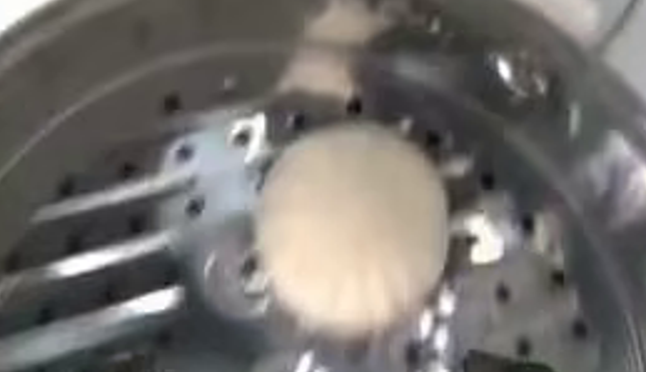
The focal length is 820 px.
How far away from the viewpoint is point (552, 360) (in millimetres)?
326

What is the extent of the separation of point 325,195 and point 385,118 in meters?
0.069

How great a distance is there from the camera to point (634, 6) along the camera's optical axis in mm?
550

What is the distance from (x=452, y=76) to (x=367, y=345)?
11.6 centimetres

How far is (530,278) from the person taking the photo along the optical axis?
1.097ft

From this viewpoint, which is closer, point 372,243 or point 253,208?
point 372,243

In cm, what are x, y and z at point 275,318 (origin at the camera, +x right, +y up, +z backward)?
(-1.9, -5.2, -32.2)

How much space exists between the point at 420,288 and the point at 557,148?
8.3cm

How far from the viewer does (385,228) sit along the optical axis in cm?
29.0

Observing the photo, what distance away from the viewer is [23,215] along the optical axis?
32.1cm

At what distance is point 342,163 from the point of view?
0.297 metres

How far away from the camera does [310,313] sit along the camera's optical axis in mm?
304

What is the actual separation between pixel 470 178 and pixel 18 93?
0.182m

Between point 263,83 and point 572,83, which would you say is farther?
point 263,83

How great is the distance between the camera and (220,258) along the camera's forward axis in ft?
1.070

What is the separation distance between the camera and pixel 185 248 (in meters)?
0.326

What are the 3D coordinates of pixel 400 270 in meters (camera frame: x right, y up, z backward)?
(0.027, -0.030, -0.293)

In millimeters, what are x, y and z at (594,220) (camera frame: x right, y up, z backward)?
(109, -14, -336)

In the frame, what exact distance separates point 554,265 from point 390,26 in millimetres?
117

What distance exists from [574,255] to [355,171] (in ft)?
0.348
